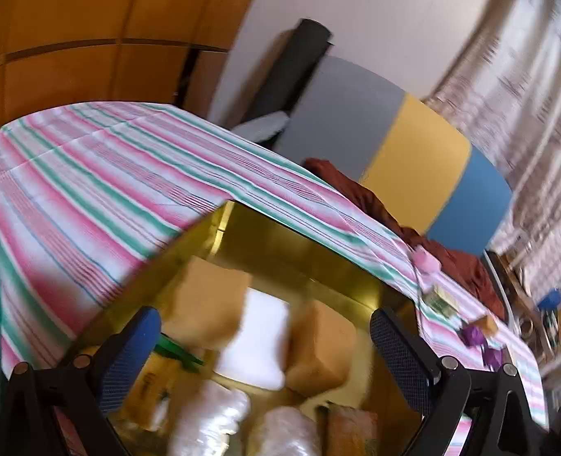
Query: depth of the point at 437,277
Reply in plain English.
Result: The distance from the camera to the point at 437,277 is 48.4 cm.
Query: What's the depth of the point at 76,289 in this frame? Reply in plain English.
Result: Measured from the camera, the point at 76,289 is 17.5 cm away.
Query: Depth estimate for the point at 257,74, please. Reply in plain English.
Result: In camera coordinates, the point at 257,74 has a depth of 117.1 cm.
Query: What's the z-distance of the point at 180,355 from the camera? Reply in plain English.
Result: From where the picture was taken, the point at 180,355 is about 17.1 cm away.
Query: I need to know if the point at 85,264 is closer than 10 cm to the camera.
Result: nope
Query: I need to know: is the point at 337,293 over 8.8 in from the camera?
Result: yep
